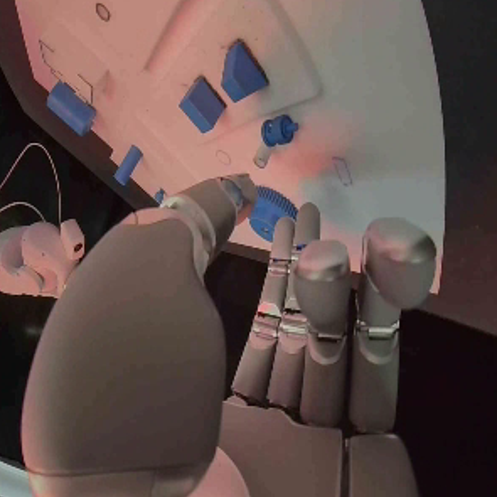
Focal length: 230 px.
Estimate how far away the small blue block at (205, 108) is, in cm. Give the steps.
True size ≈ 2.1 cm
Edge pixels: (189, 90), (216, 120)
Apparent size = sqrt((216 - 189)^2 + (120 - 90)^2) = 40 px
Depth = focal length * true size / apparent size = 230 * 2.1 / 40 = 12.1 cm
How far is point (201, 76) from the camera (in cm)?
11.4
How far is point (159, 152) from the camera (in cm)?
22.6
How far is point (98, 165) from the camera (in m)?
0.458
